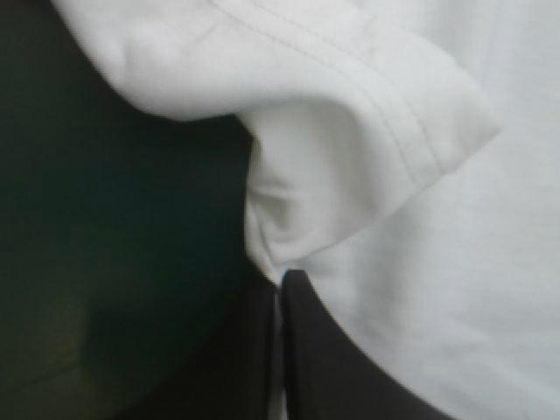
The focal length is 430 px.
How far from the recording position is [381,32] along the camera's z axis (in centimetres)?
11.7

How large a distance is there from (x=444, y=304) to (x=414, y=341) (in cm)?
1.3

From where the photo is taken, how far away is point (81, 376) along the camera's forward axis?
11.6 cm

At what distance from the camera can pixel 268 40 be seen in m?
0.113

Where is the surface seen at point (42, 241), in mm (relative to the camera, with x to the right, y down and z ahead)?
(-62, 14, 116)

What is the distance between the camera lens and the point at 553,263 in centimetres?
11.9

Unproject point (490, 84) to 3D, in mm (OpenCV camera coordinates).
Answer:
(59, -29, 121)

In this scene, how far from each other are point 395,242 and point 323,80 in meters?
0.049

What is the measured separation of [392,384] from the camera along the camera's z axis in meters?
0.068

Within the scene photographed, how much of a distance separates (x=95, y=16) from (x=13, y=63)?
0.026 metres

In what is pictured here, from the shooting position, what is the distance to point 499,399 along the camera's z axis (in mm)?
120

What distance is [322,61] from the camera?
0.368 feet

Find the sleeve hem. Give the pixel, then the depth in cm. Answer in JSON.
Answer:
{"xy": [394, 115], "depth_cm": 11.2}

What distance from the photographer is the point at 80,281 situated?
114 mm

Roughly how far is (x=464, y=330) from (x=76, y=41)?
13.0cm
